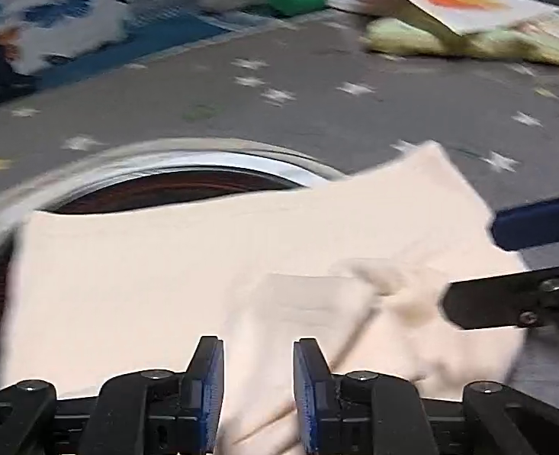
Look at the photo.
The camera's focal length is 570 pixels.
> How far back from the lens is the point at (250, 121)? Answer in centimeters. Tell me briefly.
The camera is separated from the point at (250, 121) by 45.8 cm.
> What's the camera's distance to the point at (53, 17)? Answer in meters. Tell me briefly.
From the lens, the point at (53, 17) is about 1.564 m away.
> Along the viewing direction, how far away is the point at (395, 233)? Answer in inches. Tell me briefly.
Along the camera's viewing axis, the point at (395, 233) is 12.7 in out.
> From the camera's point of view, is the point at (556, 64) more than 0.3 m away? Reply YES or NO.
YES
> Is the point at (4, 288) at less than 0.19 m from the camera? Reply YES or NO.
NO
